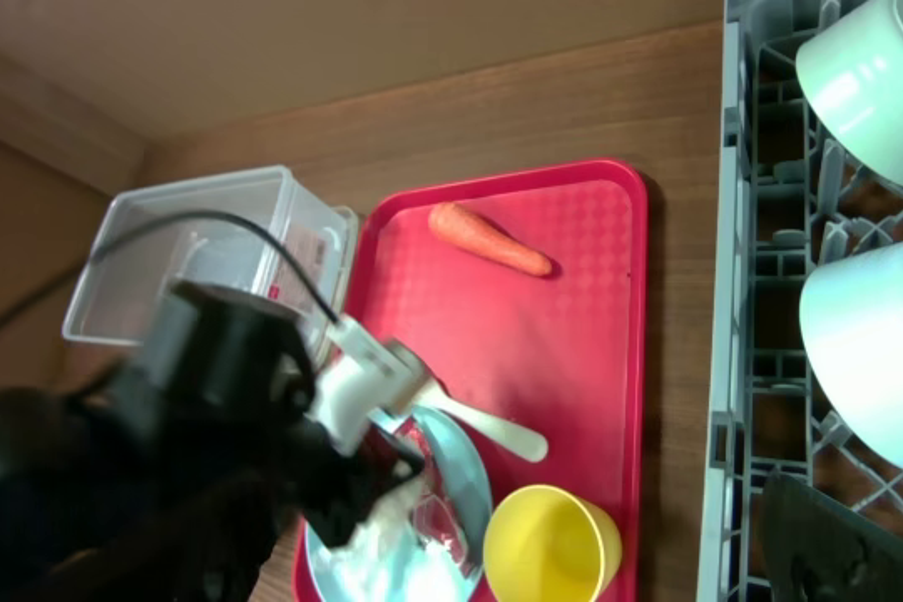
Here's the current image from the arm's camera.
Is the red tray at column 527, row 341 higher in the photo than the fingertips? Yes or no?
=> Yes.
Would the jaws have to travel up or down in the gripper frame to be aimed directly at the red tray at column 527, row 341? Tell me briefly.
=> It's down.
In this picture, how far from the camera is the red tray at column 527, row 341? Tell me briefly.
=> Looks like 45.6 cm.
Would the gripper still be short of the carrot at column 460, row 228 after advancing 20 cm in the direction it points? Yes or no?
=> yes
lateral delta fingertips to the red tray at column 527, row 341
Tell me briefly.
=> I'd say 1.0 cm to the right.
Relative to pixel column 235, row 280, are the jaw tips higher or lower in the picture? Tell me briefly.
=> The jaw tips are lower in the picture.
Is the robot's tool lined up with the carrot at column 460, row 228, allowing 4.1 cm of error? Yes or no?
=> no
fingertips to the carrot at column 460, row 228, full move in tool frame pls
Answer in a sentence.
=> It's 4.9 cm to the left, 7.2 cm down and 39.6 cm forward.
